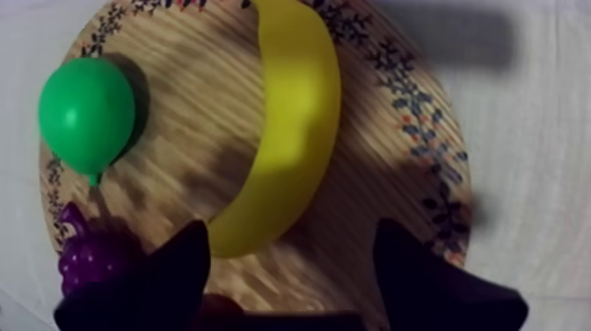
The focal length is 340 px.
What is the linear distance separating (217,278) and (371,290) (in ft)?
0.312

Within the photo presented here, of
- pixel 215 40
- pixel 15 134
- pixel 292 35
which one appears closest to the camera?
pixel 292 35

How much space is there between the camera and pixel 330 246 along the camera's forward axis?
7.17 inches

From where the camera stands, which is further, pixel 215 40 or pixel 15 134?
pixel 15 134

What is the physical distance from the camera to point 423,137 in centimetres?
15.5

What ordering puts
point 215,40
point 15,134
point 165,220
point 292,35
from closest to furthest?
1. point 292,35
2. point 215,40
3. point 165,220
4. point 15,134

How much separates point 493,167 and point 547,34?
8.3 centimetres

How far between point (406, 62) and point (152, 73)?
0.479 ft

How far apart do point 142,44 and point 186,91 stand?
0.044 metres

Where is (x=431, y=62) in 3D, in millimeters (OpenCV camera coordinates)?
(64, -53, 161)

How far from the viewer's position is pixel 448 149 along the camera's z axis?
152mm

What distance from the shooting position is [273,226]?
15.6cm

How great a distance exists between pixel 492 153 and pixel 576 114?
0.061 metres

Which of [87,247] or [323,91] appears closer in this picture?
[323,91]

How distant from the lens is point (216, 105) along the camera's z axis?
18.4 centimetres

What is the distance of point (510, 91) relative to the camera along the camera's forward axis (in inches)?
6.08

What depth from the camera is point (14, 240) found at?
0.860 ft

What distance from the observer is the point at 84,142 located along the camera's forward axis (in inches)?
6.01

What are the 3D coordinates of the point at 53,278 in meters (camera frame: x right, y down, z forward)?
(-0.247, 0.109, 0.254)

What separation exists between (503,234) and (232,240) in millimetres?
147

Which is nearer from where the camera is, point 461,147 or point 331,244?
point 461,147

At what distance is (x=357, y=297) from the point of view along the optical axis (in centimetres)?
18.1

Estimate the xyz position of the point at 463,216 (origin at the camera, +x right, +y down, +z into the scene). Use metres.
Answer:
(0.078, 0.025, 0.156)
